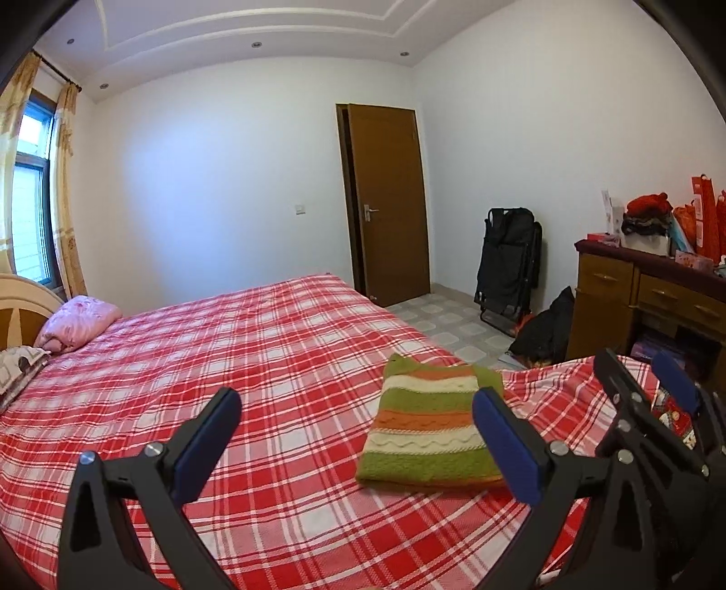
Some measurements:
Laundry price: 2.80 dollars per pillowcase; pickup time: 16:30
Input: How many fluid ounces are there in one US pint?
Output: There are 16 US fluid ounces in one US pint.
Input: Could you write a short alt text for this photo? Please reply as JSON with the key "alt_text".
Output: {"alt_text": "A bedroom seen from a robot's gripper camera, with a checked bed cover, a brown door and a desk on the right"}
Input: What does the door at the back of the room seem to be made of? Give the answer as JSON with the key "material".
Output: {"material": "wood"}
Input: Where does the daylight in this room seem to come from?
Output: The daylight seems to come from the window on the left.
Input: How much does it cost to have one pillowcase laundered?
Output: It costs 2.80 dollars per pillowcase.
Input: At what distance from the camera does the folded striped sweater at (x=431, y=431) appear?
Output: 1.2 feet.
